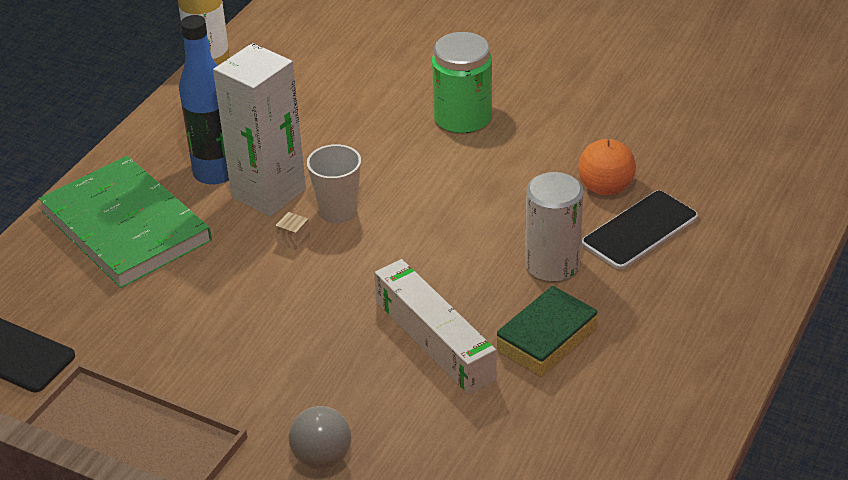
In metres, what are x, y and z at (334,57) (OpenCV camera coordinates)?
(-0.129, -0.262, 2.251)

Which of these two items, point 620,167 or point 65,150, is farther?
point 65,150

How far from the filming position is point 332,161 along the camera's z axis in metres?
1.972

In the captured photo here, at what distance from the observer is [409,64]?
2232 millimetres

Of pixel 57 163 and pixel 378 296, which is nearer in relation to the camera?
pixel 378 296

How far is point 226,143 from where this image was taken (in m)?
1.956

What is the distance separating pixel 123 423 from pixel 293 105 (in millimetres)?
455

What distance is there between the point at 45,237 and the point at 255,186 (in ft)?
0.892

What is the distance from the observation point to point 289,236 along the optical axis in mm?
1927

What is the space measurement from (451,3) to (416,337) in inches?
28.41

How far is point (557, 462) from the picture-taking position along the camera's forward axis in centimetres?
166.5

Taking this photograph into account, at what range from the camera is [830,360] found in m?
2.988

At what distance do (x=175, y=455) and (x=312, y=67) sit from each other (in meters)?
0.735

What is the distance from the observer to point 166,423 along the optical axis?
172.1 centimetres

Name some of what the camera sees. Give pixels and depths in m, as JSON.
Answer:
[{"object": "ball", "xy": [320, 437], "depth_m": 1.624}, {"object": "jar", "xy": [462, 82], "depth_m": 2.044}]

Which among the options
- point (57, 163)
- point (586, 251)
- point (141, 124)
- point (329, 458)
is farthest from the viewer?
point (57, 163)

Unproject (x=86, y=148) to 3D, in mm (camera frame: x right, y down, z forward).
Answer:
(-768, -208, 3565)

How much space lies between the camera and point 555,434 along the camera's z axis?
5.560ft
